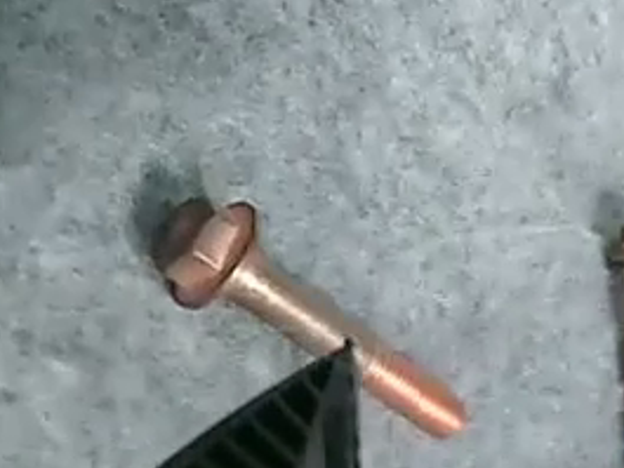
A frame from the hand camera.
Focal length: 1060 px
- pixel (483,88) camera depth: 25.2 cm
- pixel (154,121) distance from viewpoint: 19.1 cm
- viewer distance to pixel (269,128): 20.7 cm
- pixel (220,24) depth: 20.6 cm
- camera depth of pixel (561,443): 23.9 cm
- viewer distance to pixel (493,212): 24.3 cm
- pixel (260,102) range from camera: 20.7 cm
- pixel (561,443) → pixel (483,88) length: 8.6 cm
